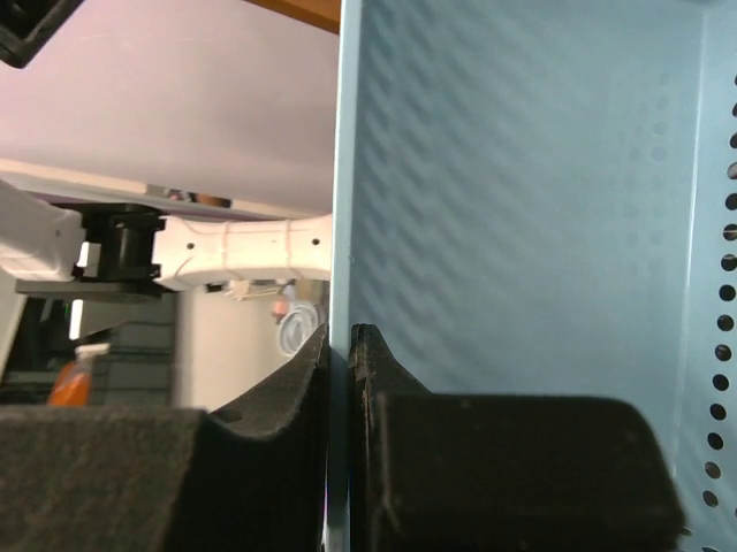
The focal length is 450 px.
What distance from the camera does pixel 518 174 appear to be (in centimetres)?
21.1

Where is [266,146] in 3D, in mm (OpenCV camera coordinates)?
(-161, -210, 708)

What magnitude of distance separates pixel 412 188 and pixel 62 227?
13.42 inches

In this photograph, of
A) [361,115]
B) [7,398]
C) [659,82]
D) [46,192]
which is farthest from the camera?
[7,398]

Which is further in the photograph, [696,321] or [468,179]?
[696,321]

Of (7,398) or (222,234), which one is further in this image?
(7,398)

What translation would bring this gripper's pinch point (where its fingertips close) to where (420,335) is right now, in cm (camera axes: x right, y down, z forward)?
(3.1, 0.8, 5.6)

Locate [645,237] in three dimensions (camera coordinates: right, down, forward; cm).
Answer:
(13.8, -2.1, 22.5)

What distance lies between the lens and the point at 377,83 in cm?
19.5

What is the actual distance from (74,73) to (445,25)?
1.800 feet

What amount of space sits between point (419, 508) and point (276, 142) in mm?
722

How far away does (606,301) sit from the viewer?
223 mm

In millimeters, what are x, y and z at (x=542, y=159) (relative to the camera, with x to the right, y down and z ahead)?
(82, -57, 212)

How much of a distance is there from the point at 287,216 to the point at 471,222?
65.7 centimetres

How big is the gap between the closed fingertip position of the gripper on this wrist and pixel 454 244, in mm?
81

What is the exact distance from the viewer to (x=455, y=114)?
0.203 m

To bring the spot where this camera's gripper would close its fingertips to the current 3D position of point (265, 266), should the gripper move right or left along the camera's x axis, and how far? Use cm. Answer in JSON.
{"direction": "left", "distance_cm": 8.8}

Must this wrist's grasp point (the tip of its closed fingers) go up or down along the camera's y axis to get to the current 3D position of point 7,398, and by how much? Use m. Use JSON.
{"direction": "down", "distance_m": 0.515}

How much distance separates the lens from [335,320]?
12.1 cm

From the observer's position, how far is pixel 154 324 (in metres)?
2.036

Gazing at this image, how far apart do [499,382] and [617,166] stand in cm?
12.0

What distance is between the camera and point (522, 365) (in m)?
0.216

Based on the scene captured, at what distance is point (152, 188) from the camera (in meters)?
0.732

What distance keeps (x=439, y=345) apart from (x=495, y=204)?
0.070 m

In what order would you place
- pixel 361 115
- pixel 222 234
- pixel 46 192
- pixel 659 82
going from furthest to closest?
pixel 46 192
pixel 222 234
pixel 659 82
pixel 361 115

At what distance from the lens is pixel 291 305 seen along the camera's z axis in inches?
38.64

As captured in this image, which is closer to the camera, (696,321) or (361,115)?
(361,115)
